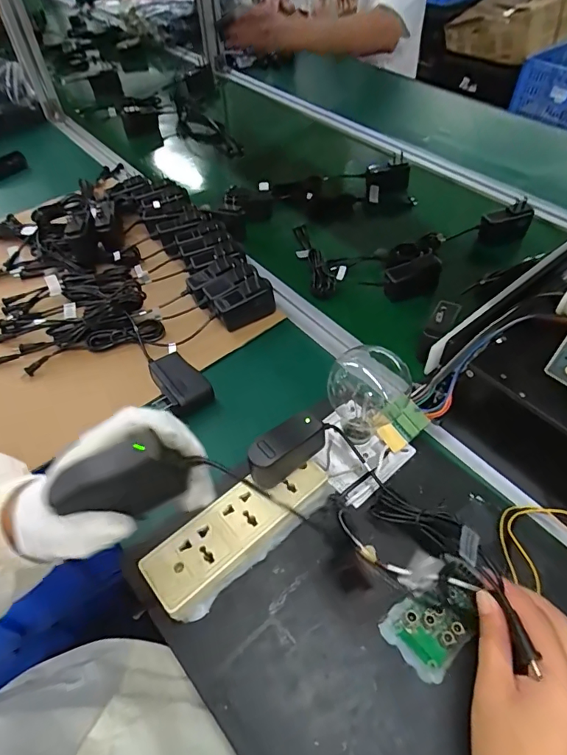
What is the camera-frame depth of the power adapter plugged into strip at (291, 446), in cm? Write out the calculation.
Edge pixels: (251, 476), (322, 421)
Actual span across the view ≈ 8.0 cm
Apparent span = sqrt((322 - 251)^2 + (476 - 421)^2) = 90 px
Focal length ≈ 450 px
Depth = focal length * actual span / apparent span = 450 * 8.0 / 90 = 40.0 cm
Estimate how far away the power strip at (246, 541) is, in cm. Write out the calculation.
Edge pixels: (157, 600), (322, 470)
Actual span across the view ≈ 18.2 cm
Apparent span = sqrt((322 - 157)^2 + (600 - 470)^2) = 210 px
Depth = focal length * actual span / apparent span = 450 * 18.2 / 210 = 39.0 cm
